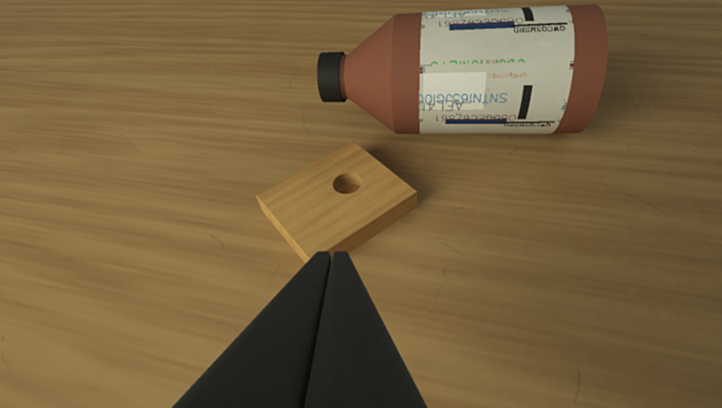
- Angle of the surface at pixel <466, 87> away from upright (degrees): 21
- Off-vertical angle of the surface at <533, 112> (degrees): 5
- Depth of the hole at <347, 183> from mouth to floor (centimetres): 0.9
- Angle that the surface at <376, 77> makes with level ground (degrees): 66
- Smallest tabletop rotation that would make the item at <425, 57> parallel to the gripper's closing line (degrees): 8
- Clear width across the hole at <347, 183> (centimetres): 1.6
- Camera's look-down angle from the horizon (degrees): 48
